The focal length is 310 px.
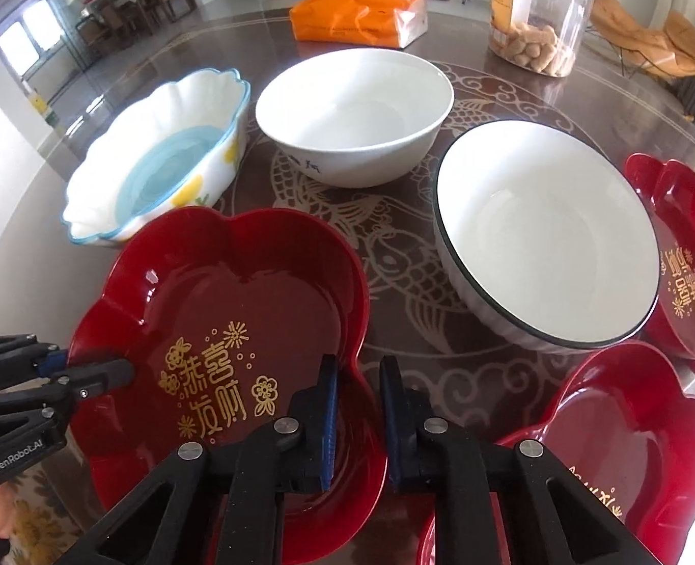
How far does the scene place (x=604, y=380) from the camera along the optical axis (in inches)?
4.24

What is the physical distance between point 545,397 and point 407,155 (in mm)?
141

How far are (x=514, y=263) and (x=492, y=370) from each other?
0.173ft

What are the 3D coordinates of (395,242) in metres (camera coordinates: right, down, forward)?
(0.027, -0.022, 0.173)

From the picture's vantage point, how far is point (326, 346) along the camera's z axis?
14.5 centimetres

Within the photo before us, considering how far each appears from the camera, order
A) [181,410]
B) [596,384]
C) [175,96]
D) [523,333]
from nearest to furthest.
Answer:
[523,333] → [596,384] → [181,410] → [175,96]

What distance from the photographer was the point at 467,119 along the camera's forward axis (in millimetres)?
210

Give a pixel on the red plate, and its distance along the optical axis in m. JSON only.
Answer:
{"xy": [226, 313], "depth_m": 0.159}

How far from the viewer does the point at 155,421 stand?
0.455ft

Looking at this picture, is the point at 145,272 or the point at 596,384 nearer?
the point at 596,384

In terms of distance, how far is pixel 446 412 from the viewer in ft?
0.44

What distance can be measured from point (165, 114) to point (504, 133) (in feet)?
0.93

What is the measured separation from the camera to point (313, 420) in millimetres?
83

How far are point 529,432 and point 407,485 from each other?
0.209 feet

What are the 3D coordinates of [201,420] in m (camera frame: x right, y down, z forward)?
(-0.075, 0.070, 0.138)

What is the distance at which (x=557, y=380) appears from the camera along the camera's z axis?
0.13 metres

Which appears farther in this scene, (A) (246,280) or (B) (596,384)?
(A) (246,280)

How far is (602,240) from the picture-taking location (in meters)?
0.12
